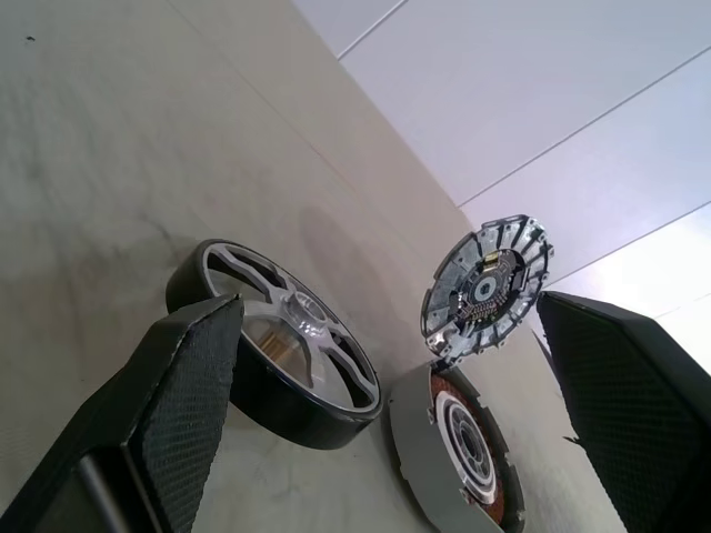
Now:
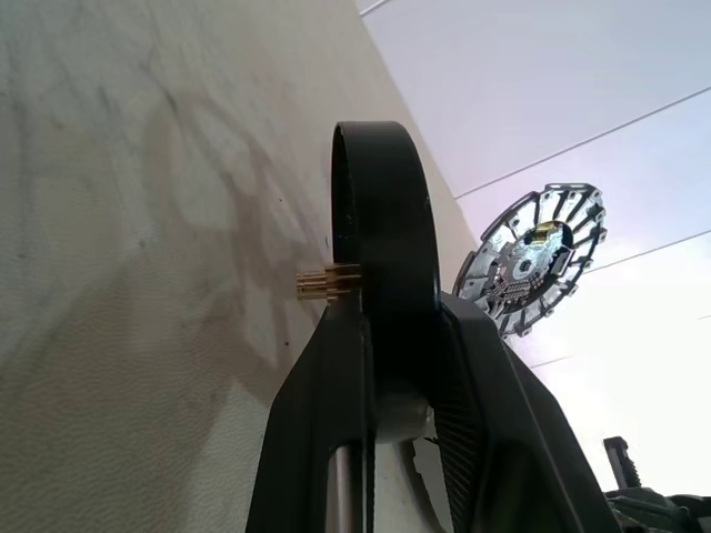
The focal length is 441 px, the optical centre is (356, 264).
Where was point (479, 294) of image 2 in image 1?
[446, 321]
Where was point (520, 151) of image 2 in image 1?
[513, 151]
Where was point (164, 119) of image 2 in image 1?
[163, 247]
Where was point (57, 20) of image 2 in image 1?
[78, 205]
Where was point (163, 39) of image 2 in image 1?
[153, 182]
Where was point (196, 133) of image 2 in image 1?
[188, 249]
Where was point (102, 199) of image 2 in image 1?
[127, 326]
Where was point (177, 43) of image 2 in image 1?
[164, 180]
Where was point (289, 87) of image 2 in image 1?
[265, 172]
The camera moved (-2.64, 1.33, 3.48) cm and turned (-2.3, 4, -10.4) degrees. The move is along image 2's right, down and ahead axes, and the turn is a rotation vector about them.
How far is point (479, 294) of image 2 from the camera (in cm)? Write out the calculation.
In image 1: (446, 321)
Lens distortion: small
Corrected for the turn = (446, 321) rotated by (2.3, -4, 10.4) degrees = (404, 315)
Shift in x = 404 - 479 = -75 px
Pixels from centre = 404 - 356 = 48 px
Depth = (focal length * move right - pixels from centre * move ahead) / shift = (441 * (-2.64) - 48 * 3.48) / (-75) = (-1164.24 - 167.04) / (-75) = -1331.28 / (-75) = 17.8 cm
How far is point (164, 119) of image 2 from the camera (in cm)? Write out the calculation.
In image 1: (163, 247)
Lens distortion: small
Corrected for the turn = (163, 247) rotated by (2.3, -4, 10.4) degrees = (133, 190)
Shift in y = 190 - 119 = 71 px
Pixels from centre = 190 - 264 = -74 px
Depth = (focal length * move down - pixels from centre * move ahead) / shift = (441 * 1.33 - (-74) * 3.48) / 71 = (586.53 - (-257.52)) / 71 = 844.05 / 71 = 11.9 cm
